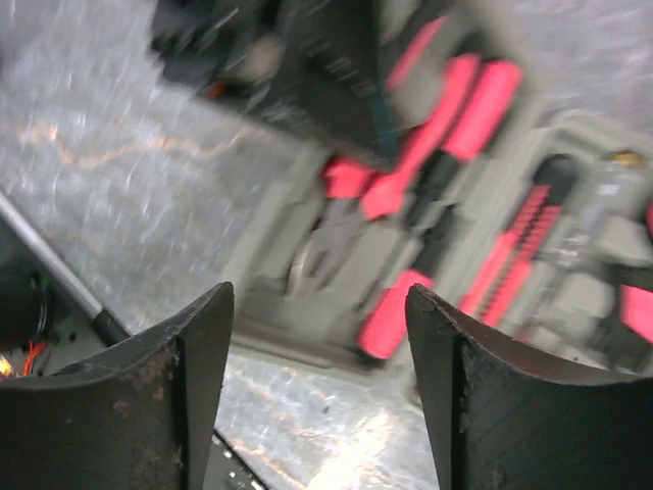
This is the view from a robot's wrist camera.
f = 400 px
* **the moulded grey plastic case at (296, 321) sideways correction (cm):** left by 1.2
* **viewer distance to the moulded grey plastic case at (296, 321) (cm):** 20.3
